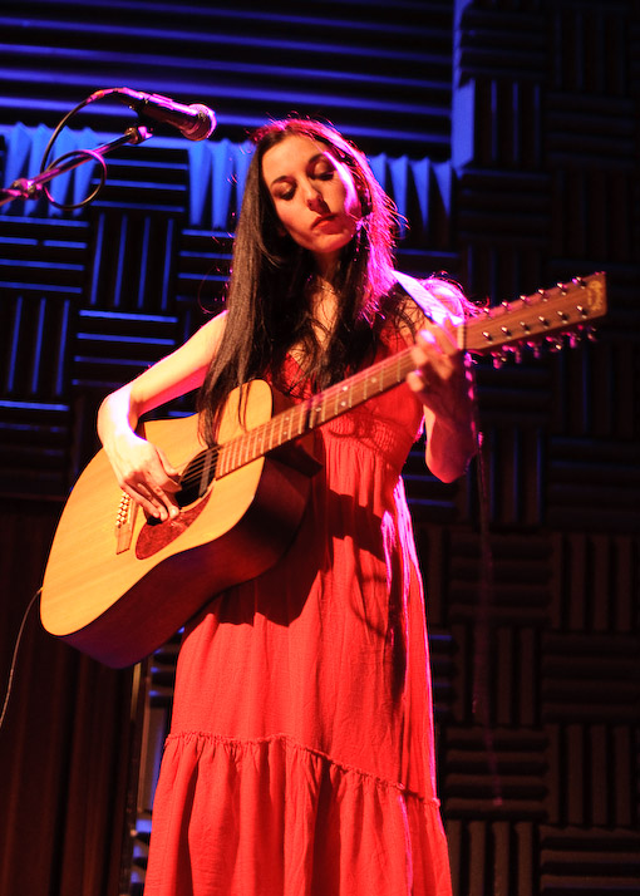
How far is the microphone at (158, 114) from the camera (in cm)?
215.0
